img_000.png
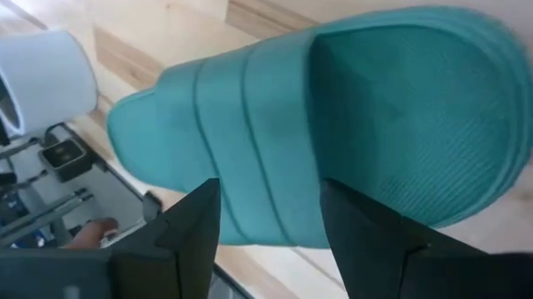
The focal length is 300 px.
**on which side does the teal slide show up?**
right

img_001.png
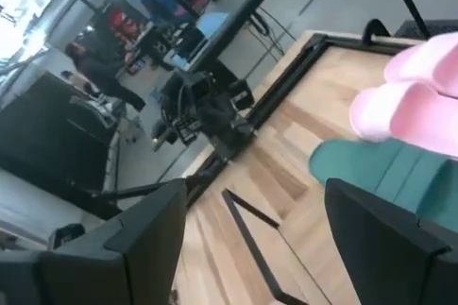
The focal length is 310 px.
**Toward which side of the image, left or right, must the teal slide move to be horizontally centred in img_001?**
left

